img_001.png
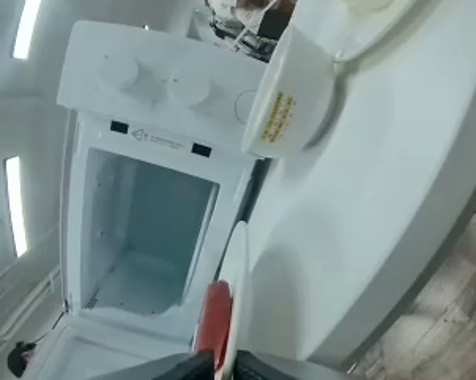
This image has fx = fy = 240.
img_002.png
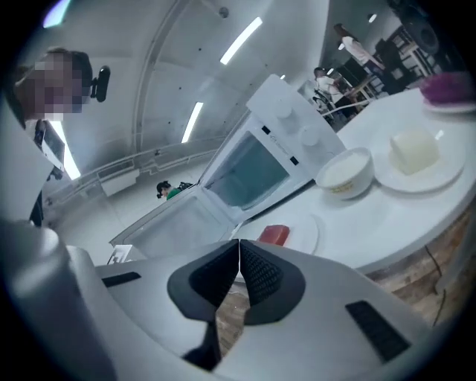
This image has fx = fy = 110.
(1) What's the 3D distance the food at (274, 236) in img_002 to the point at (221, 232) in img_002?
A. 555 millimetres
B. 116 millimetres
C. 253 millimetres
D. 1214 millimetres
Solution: C
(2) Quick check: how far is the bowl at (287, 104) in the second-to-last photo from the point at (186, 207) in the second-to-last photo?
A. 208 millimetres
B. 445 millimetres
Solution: B
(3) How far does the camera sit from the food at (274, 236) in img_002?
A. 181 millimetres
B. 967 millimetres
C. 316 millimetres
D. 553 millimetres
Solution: A
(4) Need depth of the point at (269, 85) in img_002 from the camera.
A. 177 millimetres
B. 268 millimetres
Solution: A
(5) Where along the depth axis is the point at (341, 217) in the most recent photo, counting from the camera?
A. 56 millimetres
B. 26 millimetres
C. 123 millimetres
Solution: C
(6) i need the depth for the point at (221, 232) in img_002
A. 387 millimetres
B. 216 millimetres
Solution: A
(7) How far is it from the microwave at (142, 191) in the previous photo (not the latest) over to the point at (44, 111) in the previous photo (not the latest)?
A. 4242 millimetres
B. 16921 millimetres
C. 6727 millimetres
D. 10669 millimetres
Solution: A
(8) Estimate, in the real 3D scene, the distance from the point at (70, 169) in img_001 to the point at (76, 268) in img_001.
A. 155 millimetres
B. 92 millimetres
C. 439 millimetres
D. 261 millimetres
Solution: A
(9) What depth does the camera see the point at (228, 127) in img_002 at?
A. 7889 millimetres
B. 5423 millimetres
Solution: B
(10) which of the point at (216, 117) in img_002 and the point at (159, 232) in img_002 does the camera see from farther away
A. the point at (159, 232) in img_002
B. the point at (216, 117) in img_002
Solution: B
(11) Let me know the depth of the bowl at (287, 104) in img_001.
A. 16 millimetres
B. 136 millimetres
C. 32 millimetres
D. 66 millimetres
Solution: B
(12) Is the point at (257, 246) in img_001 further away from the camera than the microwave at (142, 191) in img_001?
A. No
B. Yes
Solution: A
